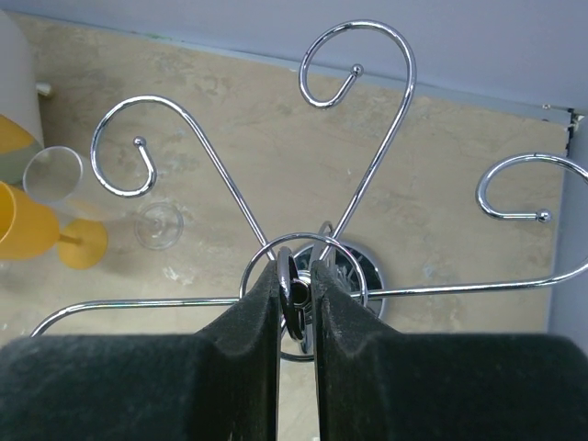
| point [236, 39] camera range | 0.558 metres |
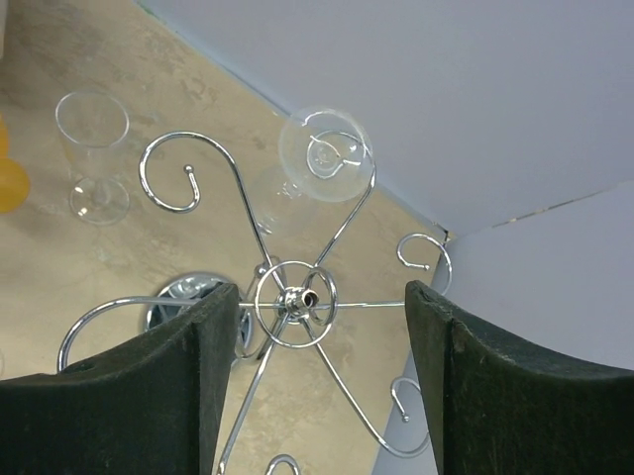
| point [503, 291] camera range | 0.630 metres |
